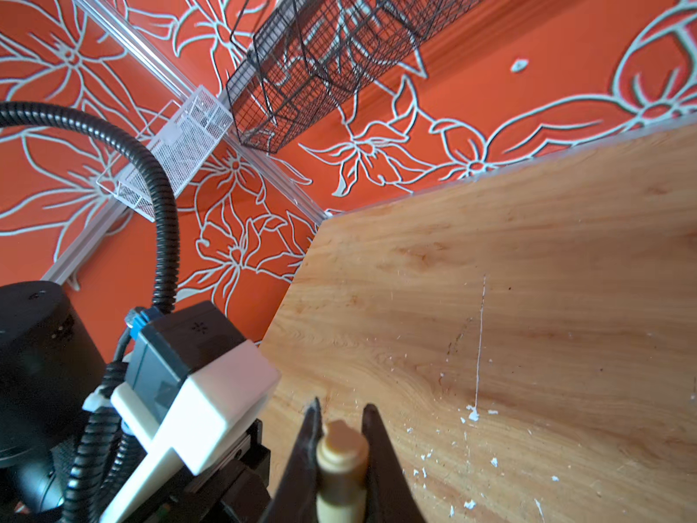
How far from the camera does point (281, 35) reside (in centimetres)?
46.8

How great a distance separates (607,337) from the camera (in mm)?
291

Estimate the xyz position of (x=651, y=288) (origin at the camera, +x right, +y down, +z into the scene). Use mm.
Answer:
(290, 24, 288)

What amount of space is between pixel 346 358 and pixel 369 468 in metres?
0.461

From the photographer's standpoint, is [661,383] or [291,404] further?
[291,404]

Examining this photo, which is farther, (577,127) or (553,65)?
(577,127)

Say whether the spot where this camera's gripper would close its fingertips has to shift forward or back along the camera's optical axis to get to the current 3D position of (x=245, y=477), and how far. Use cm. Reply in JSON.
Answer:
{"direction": "forward", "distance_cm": 5.2}

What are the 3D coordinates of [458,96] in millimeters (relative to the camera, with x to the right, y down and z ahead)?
(175, -247, 466)

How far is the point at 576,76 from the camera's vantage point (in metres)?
0.382

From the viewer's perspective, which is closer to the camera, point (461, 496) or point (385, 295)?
point (461, 496)

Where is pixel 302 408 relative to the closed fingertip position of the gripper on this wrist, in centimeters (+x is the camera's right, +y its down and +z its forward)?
(-8.0, 19.6, 43.1)

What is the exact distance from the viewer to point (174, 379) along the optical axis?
91mm

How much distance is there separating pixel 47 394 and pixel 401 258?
19.41 inches

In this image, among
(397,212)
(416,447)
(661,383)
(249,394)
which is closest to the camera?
(249,394)

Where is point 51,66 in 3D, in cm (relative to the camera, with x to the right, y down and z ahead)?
(-58.7, -36.2, 55.4)

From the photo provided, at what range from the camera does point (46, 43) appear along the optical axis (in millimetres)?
552

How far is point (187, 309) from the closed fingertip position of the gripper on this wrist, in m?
0.066

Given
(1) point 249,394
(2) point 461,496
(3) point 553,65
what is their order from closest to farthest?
(1) point 249,394
(2) point 461,496
(3) point 553,65

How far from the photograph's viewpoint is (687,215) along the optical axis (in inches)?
11.76

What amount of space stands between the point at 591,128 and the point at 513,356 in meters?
0.333

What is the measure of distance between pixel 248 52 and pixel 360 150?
10.75 inches

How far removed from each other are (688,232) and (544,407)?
212mm

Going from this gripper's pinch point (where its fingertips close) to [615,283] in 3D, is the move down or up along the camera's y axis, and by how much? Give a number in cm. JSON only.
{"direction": "up", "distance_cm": 2.7}

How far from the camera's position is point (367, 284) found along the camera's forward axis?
1.924 ft

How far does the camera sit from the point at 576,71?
14.89 inches

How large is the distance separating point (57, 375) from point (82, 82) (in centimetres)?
72.9

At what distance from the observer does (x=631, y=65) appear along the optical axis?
0.352 meters
